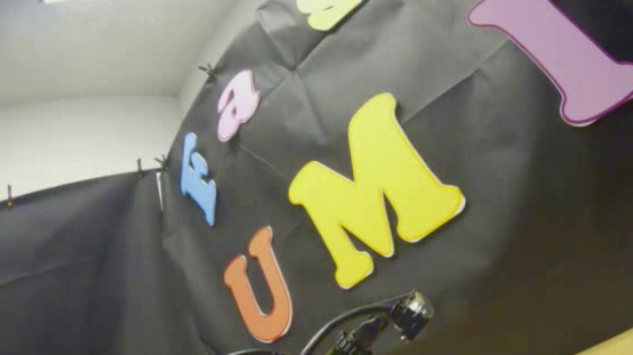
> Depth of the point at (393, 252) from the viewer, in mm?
681
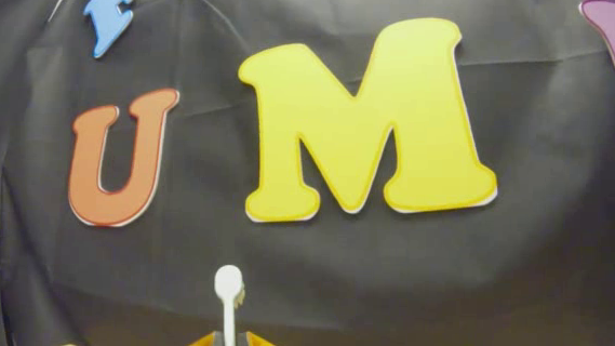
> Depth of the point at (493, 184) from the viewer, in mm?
435
